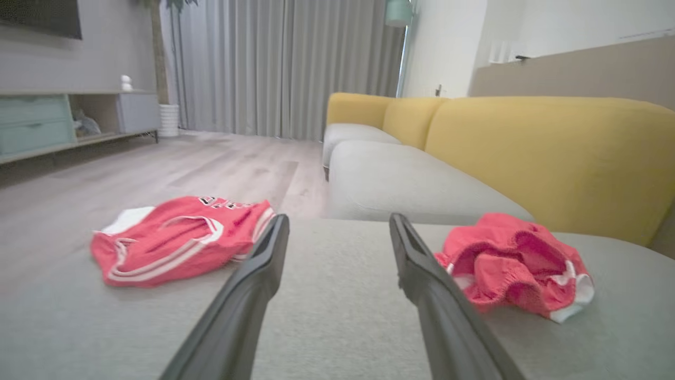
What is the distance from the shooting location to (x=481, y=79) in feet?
5.38

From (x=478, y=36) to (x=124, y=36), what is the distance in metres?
3.12

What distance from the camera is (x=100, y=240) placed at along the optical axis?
1.096 ft

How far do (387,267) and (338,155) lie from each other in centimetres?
102.5

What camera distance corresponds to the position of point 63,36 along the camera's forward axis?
1.71m

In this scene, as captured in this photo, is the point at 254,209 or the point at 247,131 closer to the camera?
the point at 254,209

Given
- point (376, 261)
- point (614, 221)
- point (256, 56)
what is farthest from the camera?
point (256, 56)

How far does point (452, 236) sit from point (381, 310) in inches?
6.42

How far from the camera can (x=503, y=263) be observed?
0.27 metres

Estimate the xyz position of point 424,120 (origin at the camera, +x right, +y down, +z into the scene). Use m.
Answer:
(0.572, -0.536, 1.702)

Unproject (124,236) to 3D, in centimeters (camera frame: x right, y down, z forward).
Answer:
(-29.7, 4.9, 34.9)

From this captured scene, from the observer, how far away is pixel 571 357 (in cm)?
22.9

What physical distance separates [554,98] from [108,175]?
7.708 ft

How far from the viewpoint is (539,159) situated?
77.6 cm

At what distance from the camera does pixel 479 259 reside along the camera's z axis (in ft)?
0.92

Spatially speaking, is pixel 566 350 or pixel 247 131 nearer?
pixel 566 350

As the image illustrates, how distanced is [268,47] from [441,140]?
2850mm

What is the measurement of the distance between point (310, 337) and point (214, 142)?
311.5 cm

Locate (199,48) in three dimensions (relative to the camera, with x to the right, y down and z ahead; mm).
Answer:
(-1774, -1954, 3226)

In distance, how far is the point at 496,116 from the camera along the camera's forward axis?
1016mm

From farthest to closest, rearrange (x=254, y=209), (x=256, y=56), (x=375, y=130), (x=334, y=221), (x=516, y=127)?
(x=256, y=56) > (x=375, y=130) > (x=516, y=127) > (x=334, y=221) > (x=254, y=209)

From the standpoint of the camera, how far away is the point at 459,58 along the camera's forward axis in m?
1.91
